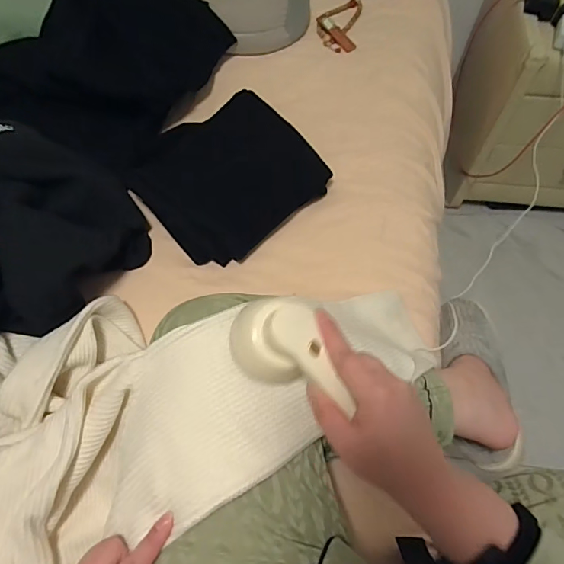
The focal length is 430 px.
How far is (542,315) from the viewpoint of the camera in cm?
112.1

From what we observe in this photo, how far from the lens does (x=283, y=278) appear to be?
0.65 m

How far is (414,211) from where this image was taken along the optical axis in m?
0.71

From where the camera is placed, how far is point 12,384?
0.50m

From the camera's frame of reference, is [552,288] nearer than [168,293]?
No

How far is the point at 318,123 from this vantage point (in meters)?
0.76

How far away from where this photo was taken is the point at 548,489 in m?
0.54

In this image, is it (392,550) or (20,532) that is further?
(392,550)

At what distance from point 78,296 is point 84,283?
1.9 cm

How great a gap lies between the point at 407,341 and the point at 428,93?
51.4 centimetres

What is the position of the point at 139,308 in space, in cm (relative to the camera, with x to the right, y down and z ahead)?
(-21.3, 3.9, 63.3)

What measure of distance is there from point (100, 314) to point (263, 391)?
0.30 metres

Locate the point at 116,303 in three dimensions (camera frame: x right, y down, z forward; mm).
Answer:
(-235, 31, 603)

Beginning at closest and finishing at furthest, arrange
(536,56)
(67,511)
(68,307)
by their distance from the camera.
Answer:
1. (67,511)
2. (68,307)
3. (536,56)

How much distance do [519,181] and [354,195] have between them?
0.55 metres

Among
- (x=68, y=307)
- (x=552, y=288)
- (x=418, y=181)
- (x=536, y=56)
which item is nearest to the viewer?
(x=68, y=307)

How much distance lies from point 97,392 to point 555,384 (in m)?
1.07

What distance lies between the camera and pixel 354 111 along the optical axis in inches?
30.45

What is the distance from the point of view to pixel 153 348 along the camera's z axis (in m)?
0.41

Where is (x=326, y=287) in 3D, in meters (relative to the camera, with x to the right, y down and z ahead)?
(0.067, 0.009, 0.640)

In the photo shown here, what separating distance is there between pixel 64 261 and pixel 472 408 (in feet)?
1.86

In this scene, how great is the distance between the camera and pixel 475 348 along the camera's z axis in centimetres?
63.5
